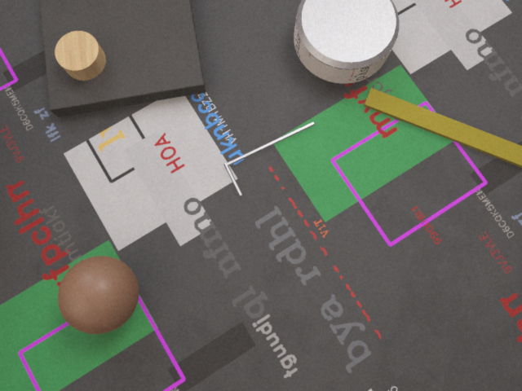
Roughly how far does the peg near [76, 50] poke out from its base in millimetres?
18 mm
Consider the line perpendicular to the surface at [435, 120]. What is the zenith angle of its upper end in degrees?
0 degrees
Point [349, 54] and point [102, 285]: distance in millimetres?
256 mm
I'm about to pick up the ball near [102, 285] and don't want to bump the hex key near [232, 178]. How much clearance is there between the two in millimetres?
103 mm
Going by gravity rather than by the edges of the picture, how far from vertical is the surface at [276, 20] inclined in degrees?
90 degrees
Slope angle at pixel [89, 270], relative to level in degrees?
37 degrees
